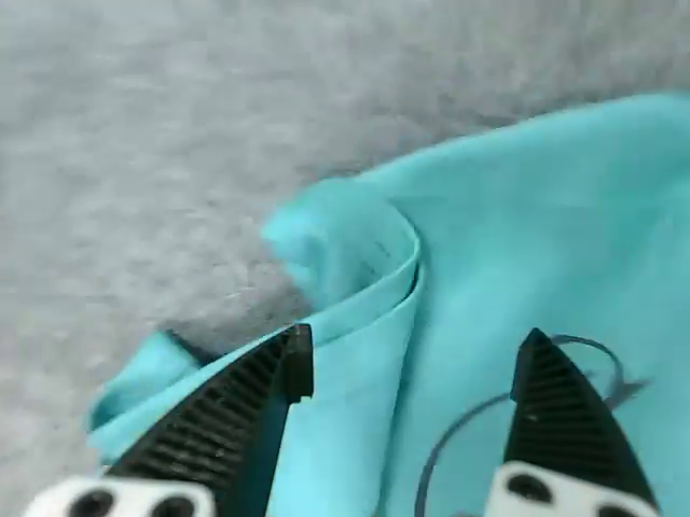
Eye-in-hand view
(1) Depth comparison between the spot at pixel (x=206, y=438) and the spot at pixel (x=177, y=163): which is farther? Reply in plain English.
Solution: Comparing the spot at pixel (x=206, y=438) with the spot at pixel (x=177, y=163), the object at greater depth is the spot at pixel (x=177, y=163).
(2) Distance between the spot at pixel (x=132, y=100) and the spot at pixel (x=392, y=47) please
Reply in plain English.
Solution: The vector from the spot at pixel (x=132, y=100) to the spot at pixel (x=392, y=47) has a length of 8 cm.
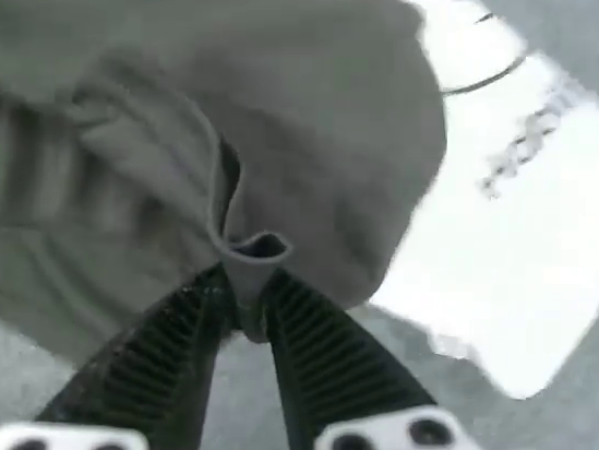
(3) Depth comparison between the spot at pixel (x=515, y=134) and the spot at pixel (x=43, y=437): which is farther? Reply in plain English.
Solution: Comparing the spot at pixel (x=515, y=134) with the spot at pixel (x=43, y=437), the object at greater depth is the spot at pixel (x=515, y=134).
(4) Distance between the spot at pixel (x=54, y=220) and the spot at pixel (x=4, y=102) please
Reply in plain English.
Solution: The vector from the spot at pixel (x=54, y=220) to the spot at pixel (x=4, y=102) has a length of 5 cm.
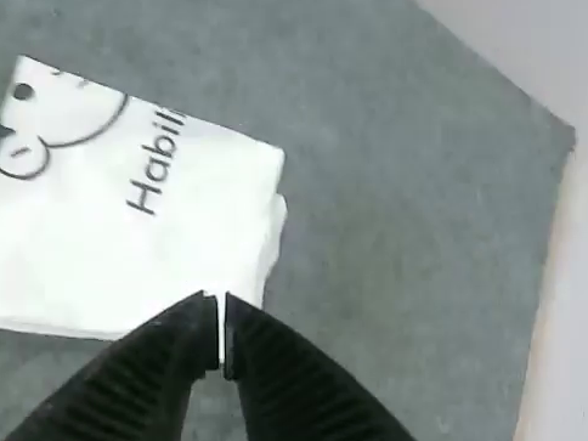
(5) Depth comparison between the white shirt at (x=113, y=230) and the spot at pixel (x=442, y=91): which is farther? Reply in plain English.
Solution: Comparing the white shirt at (x=113, y=230) with the spot at pixel (x=442, y=91), the object at greater depth is the spot at pixel (x=442, y=91).
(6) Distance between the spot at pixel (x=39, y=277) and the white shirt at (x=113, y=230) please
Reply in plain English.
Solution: The vector from the spot at pixel (x=39, y=277) to the white shirt at (x=113, y=230) has a length of 5 cm.
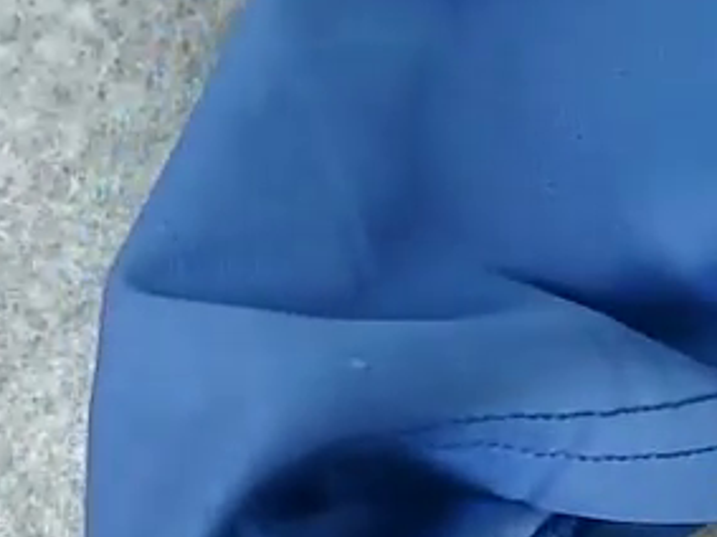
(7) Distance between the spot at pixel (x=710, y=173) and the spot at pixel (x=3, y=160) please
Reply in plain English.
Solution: The vector from the spot at pixel (x=710, y=173) to the spot at pixel (x=3, y=160) has a length of 11 cm.
